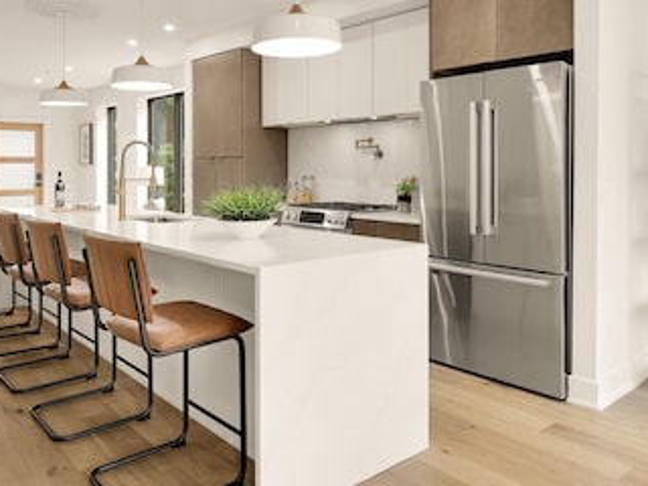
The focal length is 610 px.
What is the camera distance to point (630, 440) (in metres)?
3.03

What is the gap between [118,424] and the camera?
9.68ft

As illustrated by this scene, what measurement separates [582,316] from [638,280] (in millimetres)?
576

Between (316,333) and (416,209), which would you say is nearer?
(316,333)

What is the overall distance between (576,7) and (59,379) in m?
3.53

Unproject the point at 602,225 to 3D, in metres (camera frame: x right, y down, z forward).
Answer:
(1.45, -0.11, 3.32)

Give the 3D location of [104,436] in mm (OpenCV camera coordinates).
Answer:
(-1020, 882, 2857)

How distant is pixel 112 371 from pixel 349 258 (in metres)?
1.87

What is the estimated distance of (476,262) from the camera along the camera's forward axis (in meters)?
3.74

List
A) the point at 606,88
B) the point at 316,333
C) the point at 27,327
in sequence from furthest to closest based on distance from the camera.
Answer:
the point at 27,327, the point at 606,88, the point at 316,333

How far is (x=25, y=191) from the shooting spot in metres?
10.1

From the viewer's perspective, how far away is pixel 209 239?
2.68m

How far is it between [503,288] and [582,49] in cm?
138

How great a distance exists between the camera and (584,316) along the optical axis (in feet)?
11.1

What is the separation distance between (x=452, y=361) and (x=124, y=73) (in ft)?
9.37

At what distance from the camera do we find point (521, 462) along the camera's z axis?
278cm

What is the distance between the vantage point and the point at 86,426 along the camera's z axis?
2.95 m

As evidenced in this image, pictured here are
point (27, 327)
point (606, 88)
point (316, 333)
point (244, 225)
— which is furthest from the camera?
point (27, 327)

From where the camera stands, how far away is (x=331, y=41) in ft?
8.45

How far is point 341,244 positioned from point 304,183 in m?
3.08

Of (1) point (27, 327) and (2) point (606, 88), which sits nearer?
(2) point (606, 88)

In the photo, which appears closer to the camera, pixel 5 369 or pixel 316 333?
pixel 316 333

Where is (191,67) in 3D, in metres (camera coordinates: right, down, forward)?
(-1.38, -1.82, 6.07)
